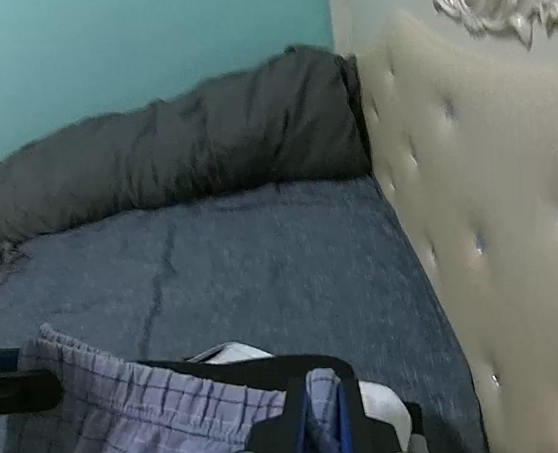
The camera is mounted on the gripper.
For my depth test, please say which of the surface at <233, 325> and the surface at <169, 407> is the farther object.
Probably the surface at <233, 325>.
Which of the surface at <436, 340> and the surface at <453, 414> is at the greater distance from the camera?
The surface at <436, 340> is deeper.
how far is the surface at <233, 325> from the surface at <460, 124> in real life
They're about 37.7 cm apart.
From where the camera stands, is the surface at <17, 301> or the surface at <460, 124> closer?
Closer: the surface at <460, 124>
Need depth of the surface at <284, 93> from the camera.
Looks like 65.6 cm.
